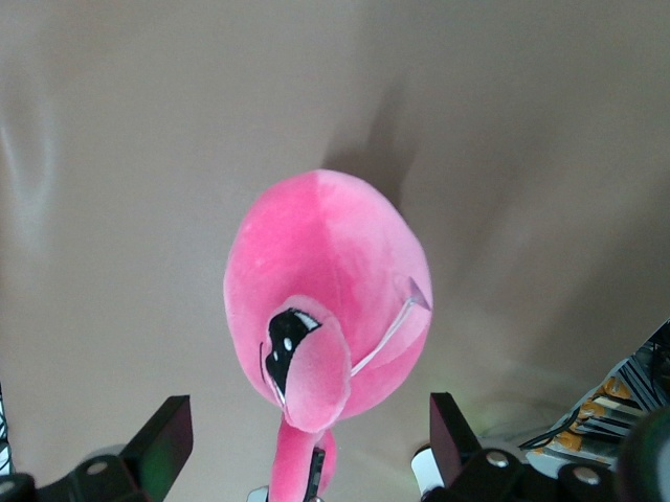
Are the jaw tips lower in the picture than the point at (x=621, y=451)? No.
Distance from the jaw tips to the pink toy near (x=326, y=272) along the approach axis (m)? About 0.068 m, forward only.
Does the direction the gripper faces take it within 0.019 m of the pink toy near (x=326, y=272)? No
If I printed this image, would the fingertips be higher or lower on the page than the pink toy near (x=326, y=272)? The fingertips are lower in the image.
